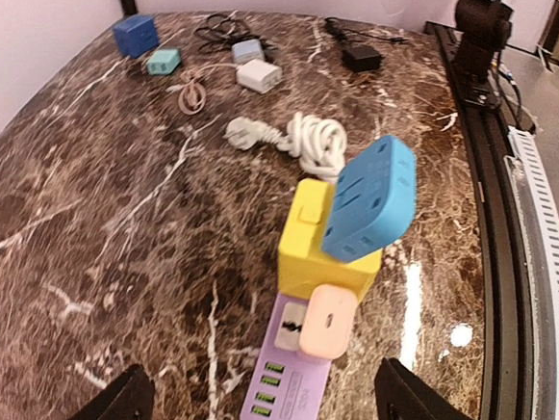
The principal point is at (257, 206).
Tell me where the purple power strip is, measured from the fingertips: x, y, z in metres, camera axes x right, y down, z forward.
0.015, 0.071, 0.097
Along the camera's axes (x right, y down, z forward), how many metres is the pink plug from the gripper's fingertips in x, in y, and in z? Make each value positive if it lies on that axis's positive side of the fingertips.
0.040, 0.012, 0.086
